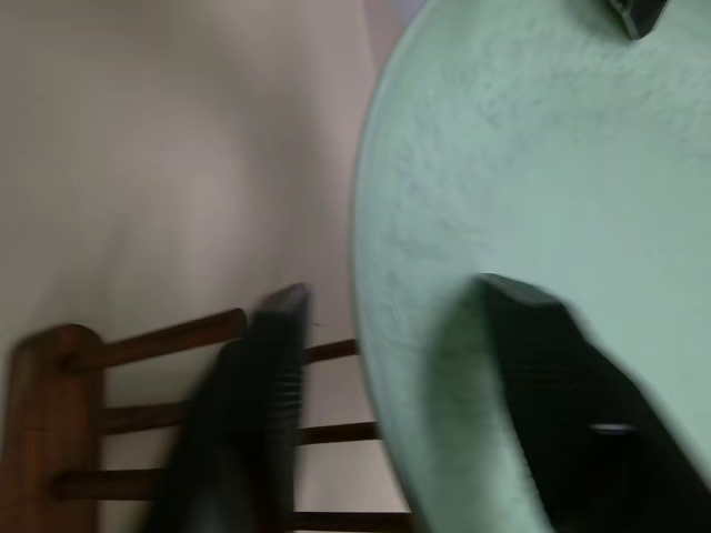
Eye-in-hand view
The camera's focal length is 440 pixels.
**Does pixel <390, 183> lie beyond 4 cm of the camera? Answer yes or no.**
Yes

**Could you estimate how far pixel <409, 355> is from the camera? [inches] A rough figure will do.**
4 in

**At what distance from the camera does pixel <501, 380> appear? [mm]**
87 mm

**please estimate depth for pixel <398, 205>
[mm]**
98 mm

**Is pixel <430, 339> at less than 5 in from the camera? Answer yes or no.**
Yes

